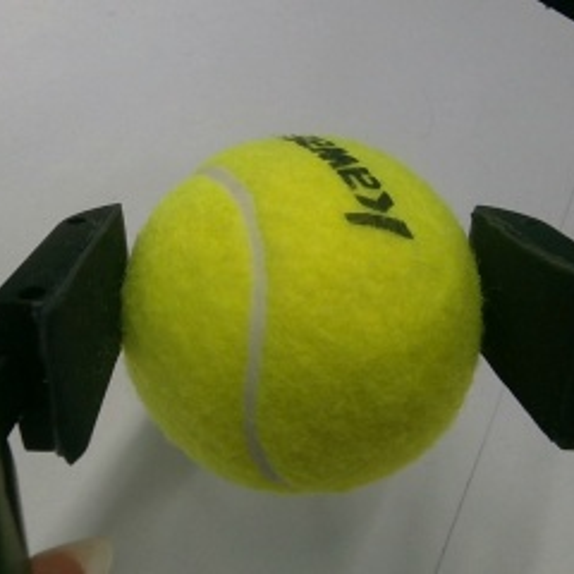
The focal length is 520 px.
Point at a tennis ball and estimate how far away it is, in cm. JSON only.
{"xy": [302, 295], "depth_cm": 6.4}
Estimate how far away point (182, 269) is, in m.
0.07
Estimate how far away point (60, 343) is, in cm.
7.1
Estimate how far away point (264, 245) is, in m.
0.07
